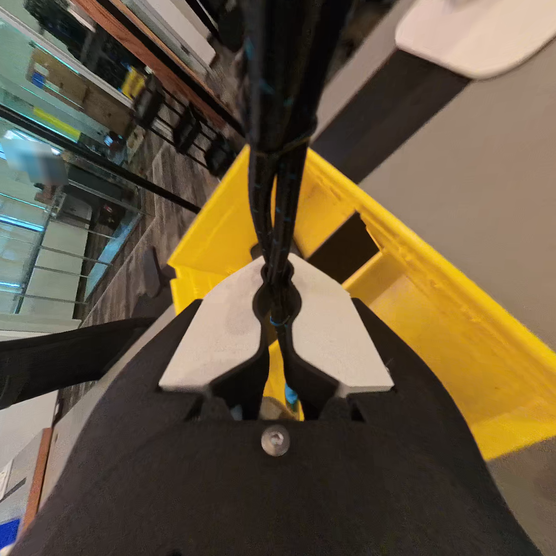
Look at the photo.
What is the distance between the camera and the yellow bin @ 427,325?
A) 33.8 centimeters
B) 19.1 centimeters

B

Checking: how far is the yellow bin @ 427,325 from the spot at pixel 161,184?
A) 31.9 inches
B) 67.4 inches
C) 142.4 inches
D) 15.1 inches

C

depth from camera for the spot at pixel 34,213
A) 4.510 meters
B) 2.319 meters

A

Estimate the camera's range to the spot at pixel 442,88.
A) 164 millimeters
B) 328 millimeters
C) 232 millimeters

C

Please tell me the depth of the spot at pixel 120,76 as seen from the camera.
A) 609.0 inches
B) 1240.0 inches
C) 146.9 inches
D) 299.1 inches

C

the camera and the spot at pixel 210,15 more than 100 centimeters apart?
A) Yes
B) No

A

